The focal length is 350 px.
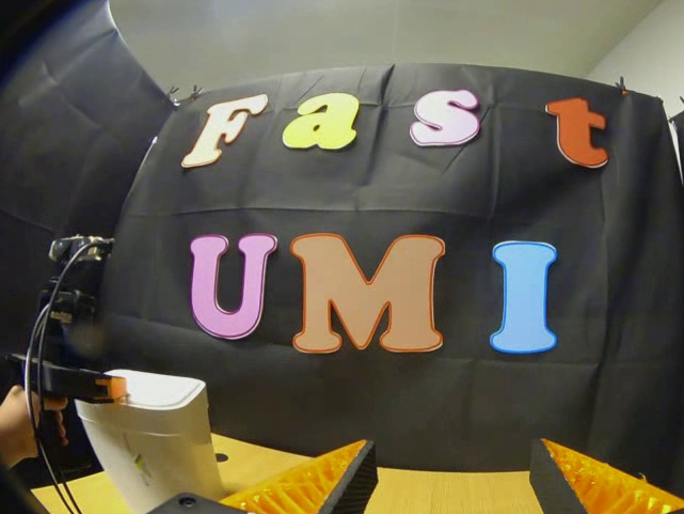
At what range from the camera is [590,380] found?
0.585m

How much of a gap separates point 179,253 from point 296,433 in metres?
0.653

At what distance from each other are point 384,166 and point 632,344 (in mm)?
784

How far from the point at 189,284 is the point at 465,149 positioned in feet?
2.736

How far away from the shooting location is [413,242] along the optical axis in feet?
2.536

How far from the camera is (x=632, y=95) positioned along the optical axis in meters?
0.730

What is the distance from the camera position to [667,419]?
1.592ft

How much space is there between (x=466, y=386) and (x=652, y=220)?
0.672 meters

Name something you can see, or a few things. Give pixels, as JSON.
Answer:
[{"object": "bin", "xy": [152, 439]}]

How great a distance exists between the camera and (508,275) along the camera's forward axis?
2.299 ft

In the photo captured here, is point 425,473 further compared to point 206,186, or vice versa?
point 206,186

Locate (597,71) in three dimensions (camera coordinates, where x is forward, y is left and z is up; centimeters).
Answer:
(144.3, -133.7, 139.7)

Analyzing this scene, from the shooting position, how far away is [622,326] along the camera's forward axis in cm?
59.4

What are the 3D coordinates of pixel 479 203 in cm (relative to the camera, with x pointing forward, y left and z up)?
(75.4, -30.4, 14.7)

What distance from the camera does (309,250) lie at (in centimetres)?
84.3

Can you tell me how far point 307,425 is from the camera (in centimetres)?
76.5

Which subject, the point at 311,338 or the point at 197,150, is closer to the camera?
the point at 311,338
